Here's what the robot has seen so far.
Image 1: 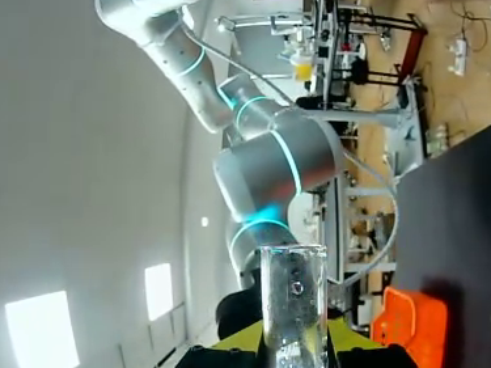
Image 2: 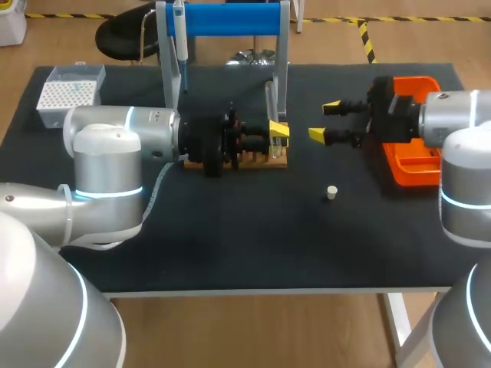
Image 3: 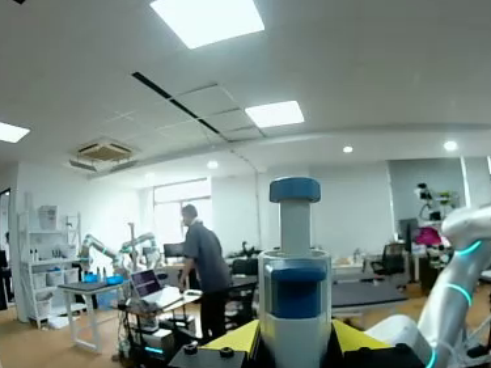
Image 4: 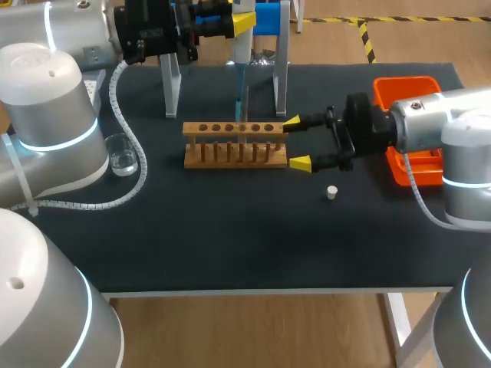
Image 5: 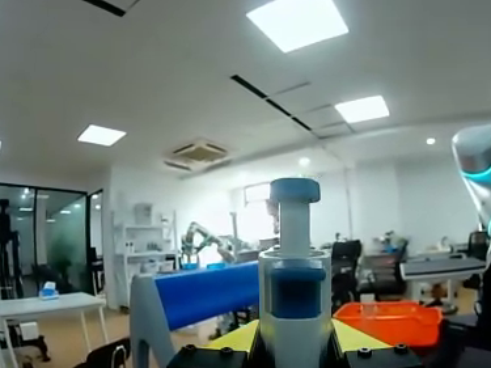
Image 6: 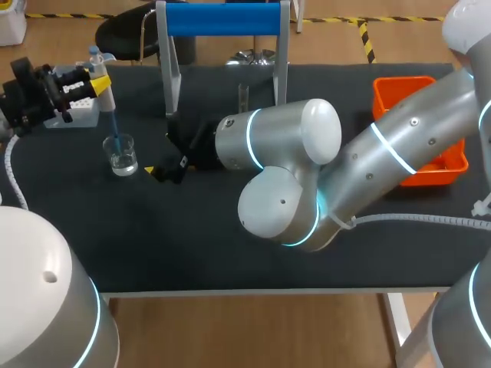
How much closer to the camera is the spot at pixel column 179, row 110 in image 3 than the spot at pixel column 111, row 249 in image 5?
4.6 feet

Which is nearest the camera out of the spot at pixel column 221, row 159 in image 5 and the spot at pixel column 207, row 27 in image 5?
the spot at pixel column 207, row 27 in image 5

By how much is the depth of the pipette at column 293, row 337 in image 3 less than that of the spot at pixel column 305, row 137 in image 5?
13.7 feet

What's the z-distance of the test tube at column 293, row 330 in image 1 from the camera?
0.3 feet

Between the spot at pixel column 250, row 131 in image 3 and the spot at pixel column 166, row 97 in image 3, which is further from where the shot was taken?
the spot at pixel column 250, row 131 in image 3

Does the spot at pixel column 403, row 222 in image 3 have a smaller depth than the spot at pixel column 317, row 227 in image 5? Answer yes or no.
yes

